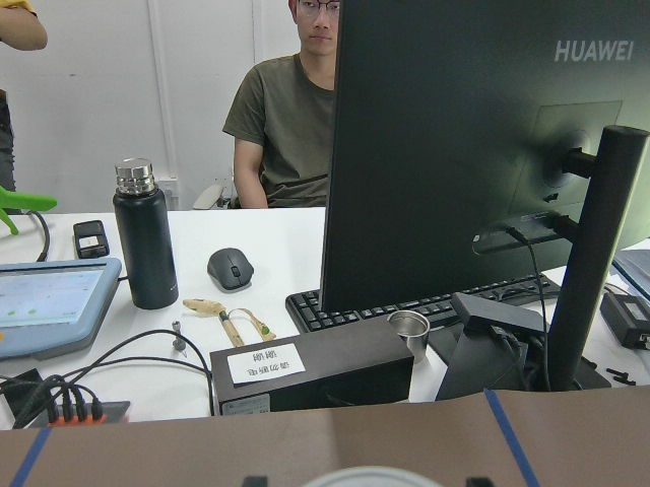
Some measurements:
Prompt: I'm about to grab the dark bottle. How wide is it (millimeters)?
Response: 67

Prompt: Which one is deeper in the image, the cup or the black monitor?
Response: cup

